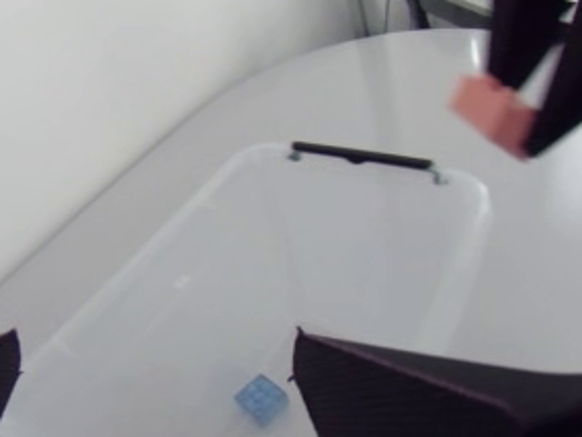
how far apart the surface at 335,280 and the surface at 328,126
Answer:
37.9 centimeters
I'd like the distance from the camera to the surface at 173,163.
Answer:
72.1 centimeters
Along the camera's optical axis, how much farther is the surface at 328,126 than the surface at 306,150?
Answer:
38.0 centimeters
